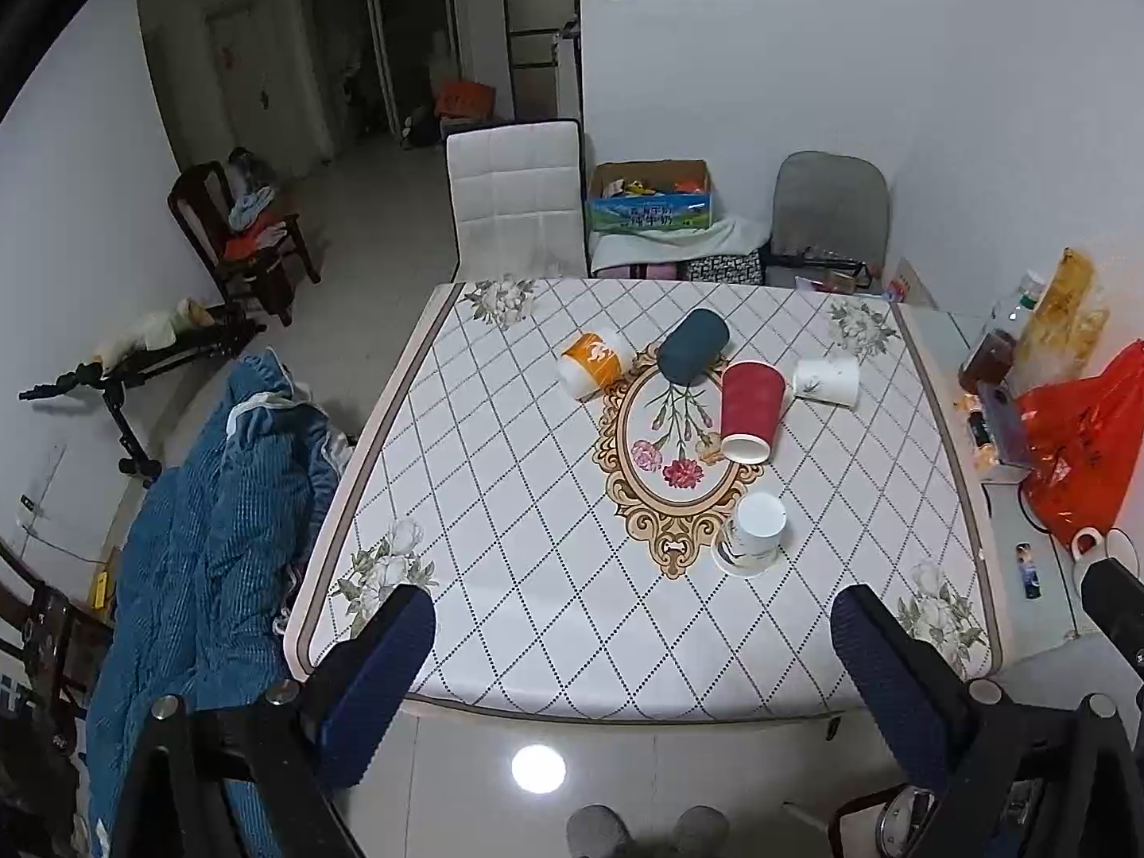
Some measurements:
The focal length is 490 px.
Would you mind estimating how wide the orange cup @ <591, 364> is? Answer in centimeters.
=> Measured across, the orange cup @ <591, 364> comes to 10.8 centimetres.
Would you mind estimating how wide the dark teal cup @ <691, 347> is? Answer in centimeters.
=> Measured across, the dark teal cup @ <691, 347> comes to 7.8 centimetres.
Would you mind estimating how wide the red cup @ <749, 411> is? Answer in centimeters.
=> Measured across, the red cup @ <749, 411> comes to 8.1 centimetres.
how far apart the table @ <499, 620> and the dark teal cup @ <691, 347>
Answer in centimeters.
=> The table and the dark teal cup @ <691, 347> are 43.6 centimetres apart.
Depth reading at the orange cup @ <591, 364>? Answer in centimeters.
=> From where the picture was taken, the orange cup @ <591, 364> is about 64.4 centimetres away.
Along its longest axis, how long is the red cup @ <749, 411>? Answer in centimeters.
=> Lengthwise, the red cup @ <749, 411> comes in at around 13.5 centimetres.
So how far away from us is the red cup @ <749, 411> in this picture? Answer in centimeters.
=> Along the camera's viewing axis, the red cup @ <749, 411> is 59.5 centimetres out.
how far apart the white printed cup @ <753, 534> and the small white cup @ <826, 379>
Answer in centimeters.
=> distance from the white printed cup @ <753, 534> to the small white cup @ <826, 379> is roughly 29.7 centimetres
